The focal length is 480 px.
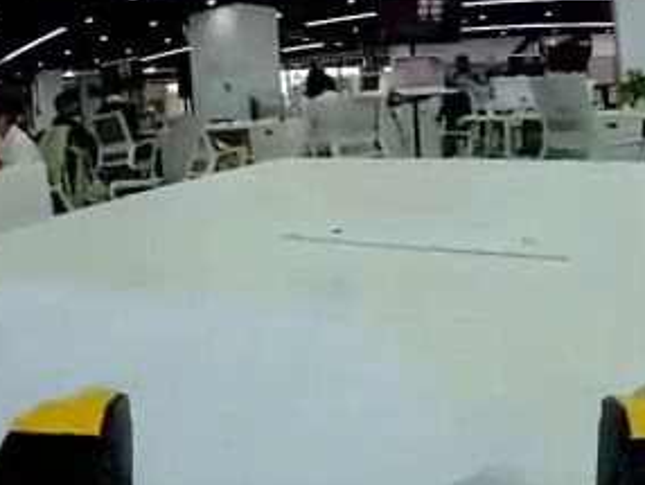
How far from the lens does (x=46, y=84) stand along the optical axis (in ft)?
16.938

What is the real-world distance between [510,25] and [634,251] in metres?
5.672

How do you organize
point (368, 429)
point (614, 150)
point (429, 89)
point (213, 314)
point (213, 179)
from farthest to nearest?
point (429, 89) > point (614, 150) > point (213, 179) > point (213, 314) > point (368, 429)

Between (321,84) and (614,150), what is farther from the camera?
(321,84)

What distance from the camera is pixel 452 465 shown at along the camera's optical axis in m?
0.174

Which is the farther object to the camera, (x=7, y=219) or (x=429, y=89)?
(x=429, y=89)

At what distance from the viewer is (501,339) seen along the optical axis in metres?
0.267

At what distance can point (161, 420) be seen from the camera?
0.715 ft

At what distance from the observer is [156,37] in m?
5.150

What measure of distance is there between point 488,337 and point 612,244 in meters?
0.213

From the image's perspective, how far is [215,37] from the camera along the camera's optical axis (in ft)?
16.827

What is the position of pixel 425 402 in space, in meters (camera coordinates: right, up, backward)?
(0.048, -0.079, -0.220)

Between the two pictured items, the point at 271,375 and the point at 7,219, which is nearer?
the point at 271,375

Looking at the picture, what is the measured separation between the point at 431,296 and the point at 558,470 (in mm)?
191

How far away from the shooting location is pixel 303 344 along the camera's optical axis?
11.41 inches

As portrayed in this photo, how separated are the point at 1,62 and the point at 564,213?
6.949 metres

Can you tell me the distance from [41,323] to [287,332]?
0.660 ft

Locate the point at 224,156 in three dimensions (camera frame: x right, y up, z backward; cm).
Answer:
(-76.7, 65.2, -359.6)

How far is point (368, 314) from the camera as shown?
320mm

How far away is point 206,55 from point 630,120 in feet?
14.894

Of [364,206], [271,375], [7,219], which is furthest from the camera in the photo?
[7,219]

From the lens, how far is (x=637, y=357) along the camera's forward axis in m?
0.217

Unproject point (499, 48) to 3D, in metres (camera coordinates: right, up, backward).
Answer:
(2.110, 2.307, -5.070)
